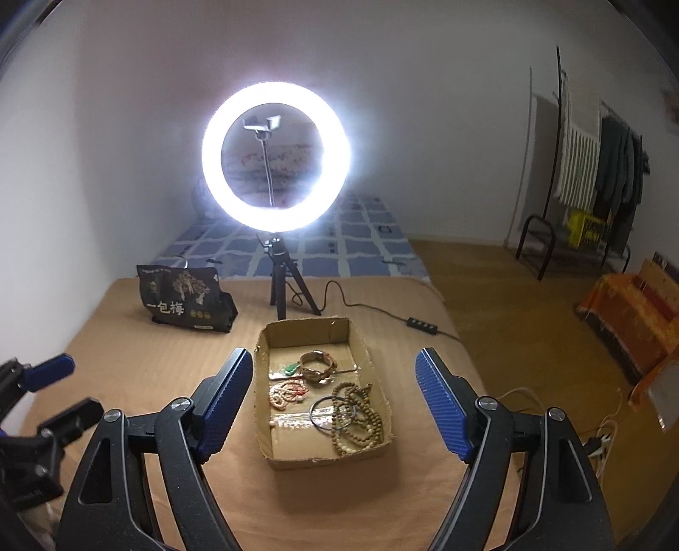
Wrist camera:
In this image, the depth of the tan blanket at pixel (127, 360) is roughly 41.6 centimeters.
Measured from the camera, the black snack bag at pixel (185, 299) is 50.0 centimeters away.
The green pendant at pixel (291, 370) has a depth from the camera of 43.1 centimeters.
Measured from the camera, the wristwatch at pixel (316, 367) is 44.8 centimeters away.
